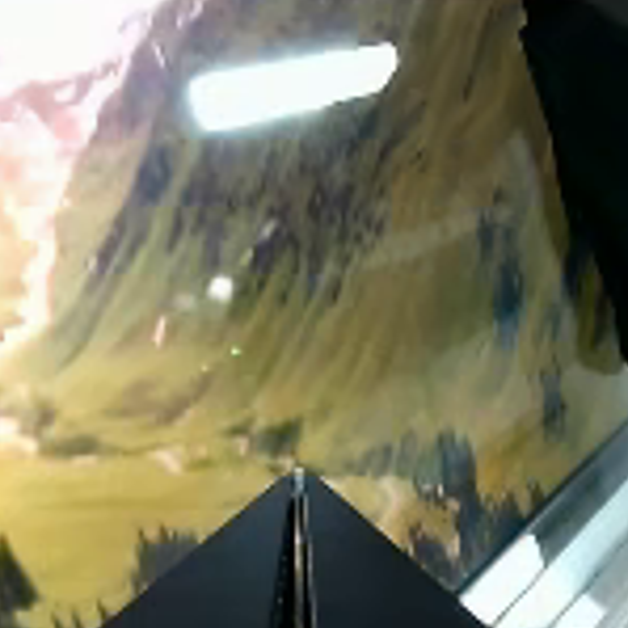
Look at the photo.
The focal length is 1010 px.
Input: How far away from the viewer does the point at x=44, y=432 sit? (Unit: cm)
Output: Approximately 42.6 cm
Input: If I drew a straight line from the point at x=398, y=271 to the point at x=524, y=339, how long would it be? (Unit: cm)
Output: Approximately 16.2 cm
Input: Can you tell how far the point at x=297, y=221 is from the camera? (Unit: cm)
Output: Approximately 57.0 cm
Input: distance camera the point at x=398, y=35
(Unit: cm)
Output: Approximately 67.1 cm
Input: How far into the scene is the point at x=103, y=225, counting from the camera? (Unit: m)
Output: Approximately 0.464 m
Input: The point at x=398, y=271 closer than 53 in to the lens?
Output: Yes
